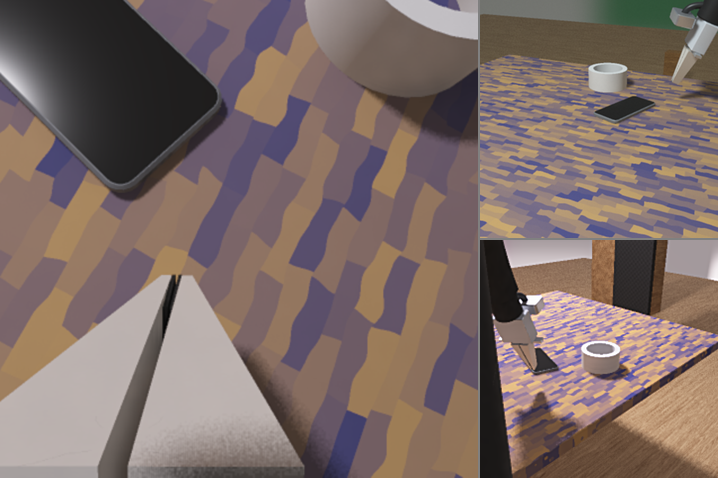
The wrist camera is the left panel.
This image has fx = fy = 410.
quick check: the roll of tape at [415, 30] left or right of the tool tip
Right, no doubt.

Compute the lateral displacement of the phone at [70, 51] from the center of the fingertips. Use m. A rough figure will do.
My estimate is 0.05 m to the left.

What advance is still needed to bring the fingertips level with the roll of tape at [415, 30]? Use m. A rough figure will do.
Around 0.05 m to go.

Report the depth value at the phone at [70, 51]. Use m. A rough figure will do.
Close to 0.18 m.

